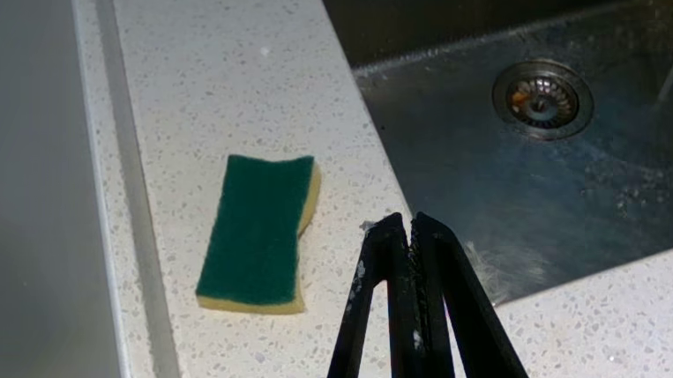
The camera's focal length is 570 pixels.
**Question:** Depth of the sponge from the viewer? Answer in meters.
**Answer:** 0.37

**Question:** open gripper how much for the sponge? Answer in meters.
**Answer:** 0.06

